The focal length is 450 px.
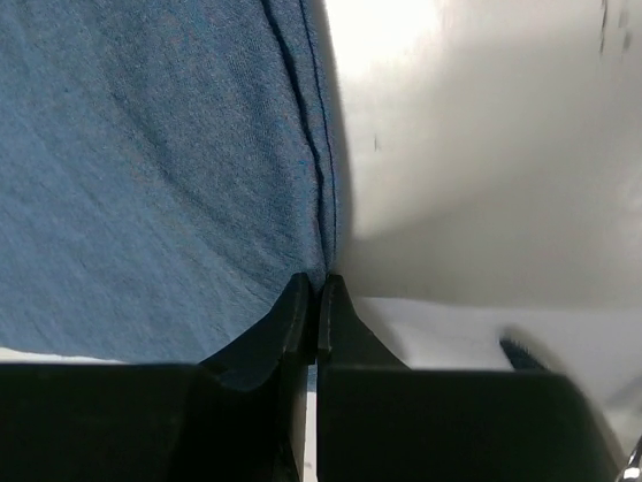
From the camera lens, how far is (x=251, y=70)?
0.376 feet

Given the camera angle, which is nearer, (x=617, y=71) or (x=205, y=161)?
(x=617, y=71)

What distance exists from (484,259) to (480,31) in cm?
5.8

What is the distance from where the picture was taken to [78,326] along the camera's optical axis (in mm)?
211

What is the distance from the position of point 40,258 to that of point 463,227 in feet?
0.571

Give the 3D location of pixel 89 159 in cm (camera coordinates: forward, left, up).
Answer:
(15.1, 7.7, 2.7)

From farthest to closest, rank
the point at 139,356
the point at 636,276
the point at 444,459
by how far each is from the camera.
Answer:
the point at 139,356 → the point at 636,276 → the point at 444,459

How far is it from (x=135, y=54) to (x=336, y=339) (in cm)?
9.6

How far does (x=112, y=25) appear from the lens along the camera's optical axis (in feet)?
0.402

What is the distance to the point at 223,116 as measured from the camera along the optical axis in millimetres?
123

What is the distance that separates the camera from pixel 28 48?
0.448ft

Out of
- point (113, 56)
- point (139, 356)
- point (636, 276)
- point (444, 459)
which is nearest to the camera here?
point (444, 459)

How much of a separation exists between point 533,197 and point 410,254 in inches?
1.46

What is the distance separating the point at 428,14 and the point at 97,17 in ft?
0.295

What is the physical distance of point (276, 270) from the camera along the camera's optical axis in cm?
14.5

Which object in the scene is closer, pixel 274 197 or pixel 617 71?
pixel 617 71

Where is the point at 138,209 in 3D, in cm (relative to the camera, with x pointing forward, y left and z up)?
(15.6, 6.2, 1.1)

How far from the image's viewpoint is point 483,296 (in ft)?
0.415

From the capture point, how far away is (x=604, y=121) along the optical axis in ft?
0.301

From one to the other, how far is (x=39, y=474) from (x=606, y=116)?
10.7 cm

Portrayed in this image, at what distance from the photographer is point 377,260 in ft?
0.439

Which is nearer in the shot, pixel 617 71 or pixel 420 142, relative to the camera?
pixel 617 71

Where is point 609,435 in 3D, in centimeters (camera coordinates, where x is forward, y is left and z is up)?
(13.5, -8.8, -5.9)
